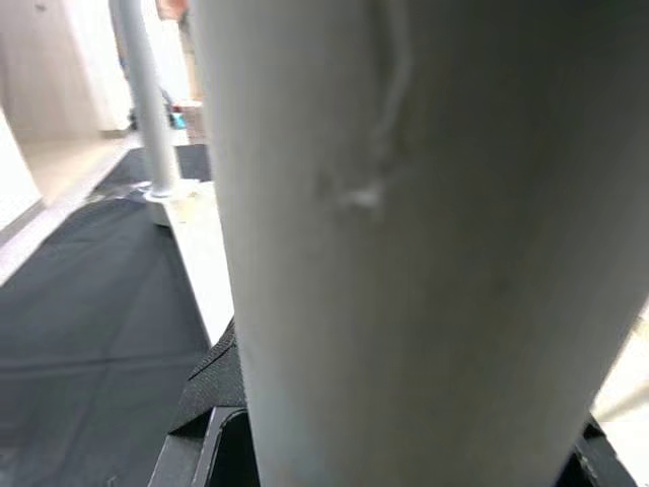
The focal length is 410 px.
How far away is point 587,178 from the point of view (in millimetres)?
44

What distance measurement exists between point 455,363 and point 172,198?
1.551ft

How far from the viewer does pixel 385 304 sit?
51mm

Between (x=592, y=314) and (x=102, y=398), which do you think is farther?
(x=102, y=398)

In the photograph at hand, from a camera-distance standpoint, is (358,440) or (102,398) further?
(102,398)

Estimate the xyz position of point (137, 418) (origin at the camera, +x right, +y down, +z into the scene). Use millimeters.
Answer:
(-126, 122, 275)

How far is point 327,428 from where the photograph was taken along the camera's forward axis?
0.06 meters

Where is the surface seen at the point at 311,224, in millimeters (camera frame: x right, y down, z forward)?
(-2, -2, 50)

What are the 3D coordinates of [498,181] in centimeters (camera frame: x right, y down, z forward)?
(1.9, -0.6, 4.4)

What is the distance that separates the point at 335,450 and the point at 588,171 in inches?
2.01

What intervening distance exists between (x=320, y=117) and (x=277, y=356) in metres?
0.04

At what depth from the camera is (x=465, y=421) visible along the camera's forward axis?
0.06 metres

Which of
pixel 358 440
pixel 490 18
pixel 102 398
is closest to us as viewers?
pixel 490 18

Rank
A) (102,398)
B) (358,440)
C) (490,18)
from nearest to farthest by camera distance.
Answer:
1. (490,18)
2. (358,440)
3. (102,398)

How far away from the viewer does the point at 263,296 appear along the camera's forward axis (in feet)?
0.19

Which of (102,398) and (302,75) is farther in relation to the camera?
(102,398)

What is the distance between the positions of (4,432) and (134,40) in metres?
0.36

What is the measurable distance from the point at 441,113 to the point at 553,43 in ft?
0.04

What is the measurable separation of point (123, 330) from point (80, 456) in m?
0.11

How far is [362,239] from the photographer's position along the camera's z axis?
0.160 feet

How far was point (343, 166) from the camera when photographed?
0.05 meters

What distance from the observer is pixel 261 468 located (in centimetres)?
6.7

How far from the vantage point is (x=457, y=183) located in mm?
44
